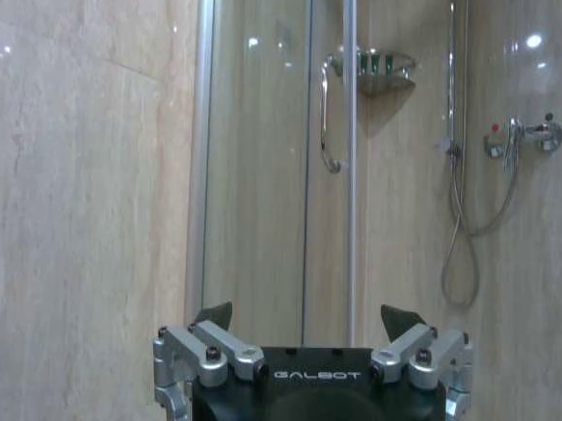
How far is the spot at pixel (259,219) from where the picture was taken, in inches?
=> 27.1
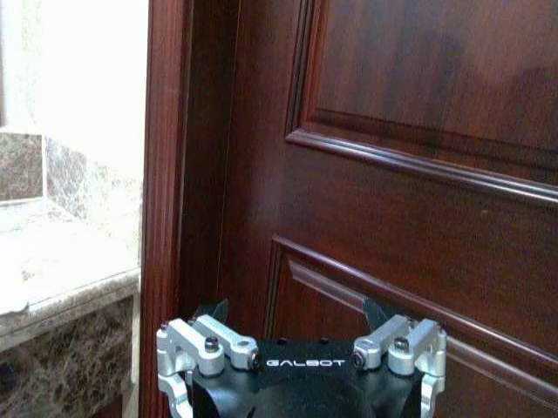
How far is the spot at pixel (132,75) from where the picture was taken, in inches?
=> 19.8
